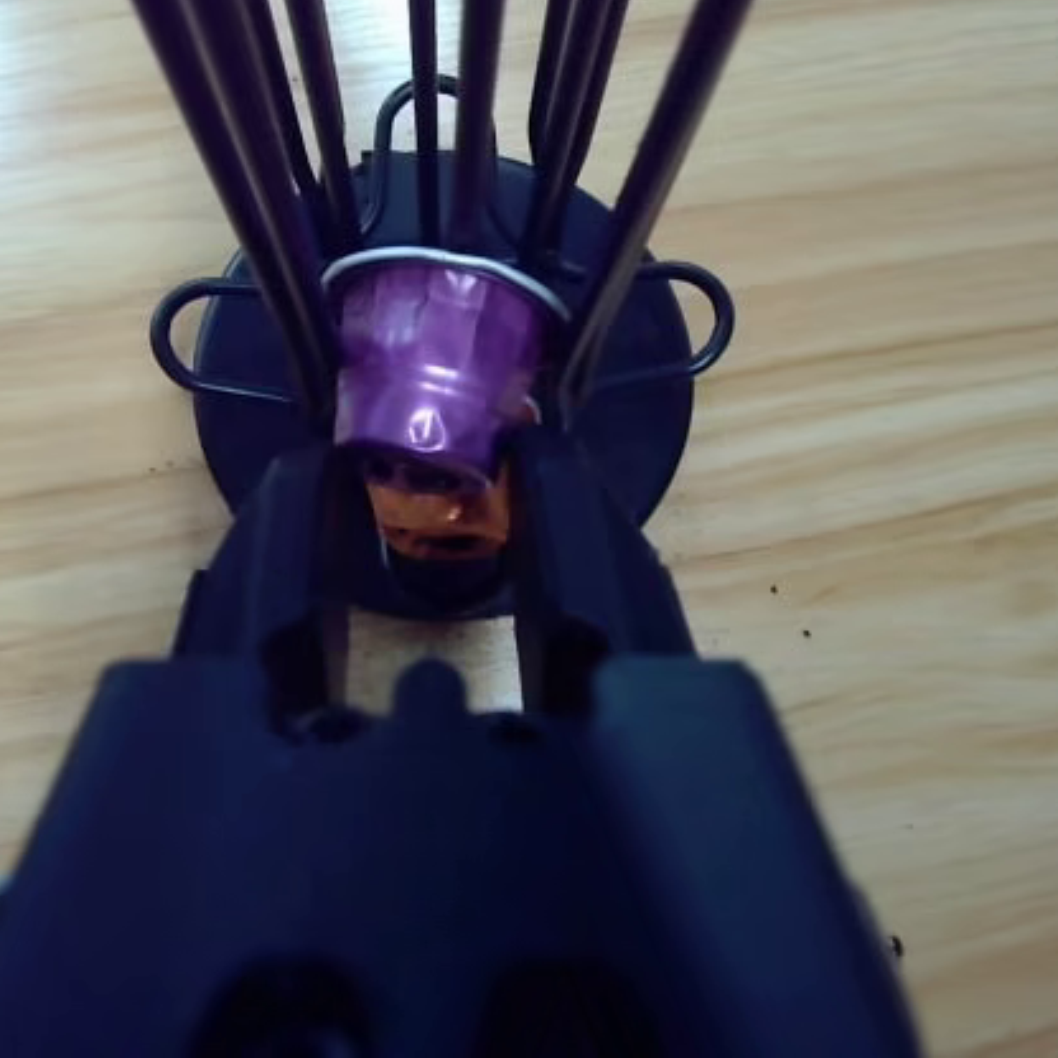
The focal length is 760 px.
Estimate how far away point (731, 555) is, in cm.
16.7
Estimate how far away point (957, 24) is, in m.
0.204
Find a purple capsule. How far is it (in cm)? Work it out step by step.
Pixel: (443, 349)
Opposite edges: (400, 456), (458, 256)
Size in the image = sqrt((458 - 400)^2 + (456 - 256)^2) = 208 px
Actual size: about 2.9 cm
Distance = focal length * actual size / size in the image = 760 * 2.9 / 208 = 10.6 cm
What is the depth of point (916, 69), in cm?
20.0
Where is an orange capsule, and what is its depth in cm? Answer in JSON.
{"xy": [443, 487], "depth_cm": 10.5}
